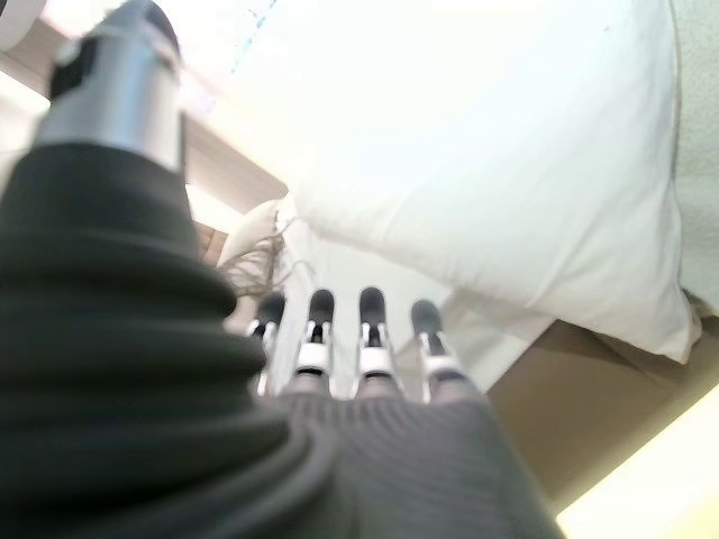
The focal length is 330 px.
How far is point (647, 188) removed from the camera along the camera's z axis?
1.111 ft

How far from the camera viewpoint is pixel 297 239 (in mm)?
1200

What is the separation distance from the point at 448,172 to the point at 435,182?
0.075ft

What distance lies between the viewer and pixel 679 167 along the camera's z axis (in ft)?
1.181

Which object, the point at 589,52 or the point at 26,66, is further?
the point at 26,66

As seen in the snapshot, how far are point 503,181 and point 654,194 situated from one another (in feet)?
0.472

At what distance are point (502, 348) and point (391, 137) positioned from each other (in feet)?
1.422

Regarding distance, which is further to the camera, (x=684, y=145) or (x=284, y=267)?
(x=284, y=267)

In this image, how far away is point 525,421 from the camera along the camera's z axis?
0.478 m

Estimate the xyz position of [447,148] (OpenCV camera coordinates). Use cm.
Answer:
(17.6, -18.8, 50.3)

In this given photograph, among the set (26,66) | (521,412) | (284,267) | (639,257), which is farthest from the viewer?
(26,66)

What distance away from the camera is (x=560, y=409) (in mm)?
455

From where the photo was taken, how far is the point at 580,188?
1.198 ft

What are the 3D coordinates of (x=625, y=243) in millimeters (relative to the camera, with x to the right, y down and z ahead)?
(304, -32, 344)

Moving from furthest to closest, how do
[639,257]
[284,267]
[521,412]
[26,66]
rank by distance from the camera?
[26,66] > [284,267] > [521,412] > [639,257]

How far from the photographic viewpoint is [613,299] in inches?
13.82

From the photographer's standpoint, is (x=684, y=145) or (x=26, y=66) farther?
(x=26, y=66)

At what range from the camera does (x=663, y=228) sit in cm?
33.6

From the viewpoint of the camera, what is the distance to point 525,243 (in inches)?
15.52

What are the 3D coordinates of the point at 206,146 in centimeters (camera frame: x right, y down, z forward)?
(-97.3, -99.8, 262.9)

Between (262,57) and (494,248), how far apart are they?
2.500 m

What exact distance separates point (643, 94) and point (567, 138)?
0.076 meters

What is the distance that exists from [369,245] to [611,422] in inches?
17.57
